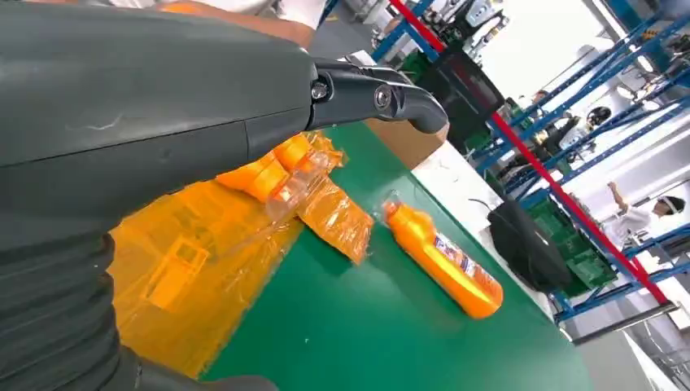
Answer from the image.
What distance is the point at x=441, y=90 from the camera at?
2.239 m.
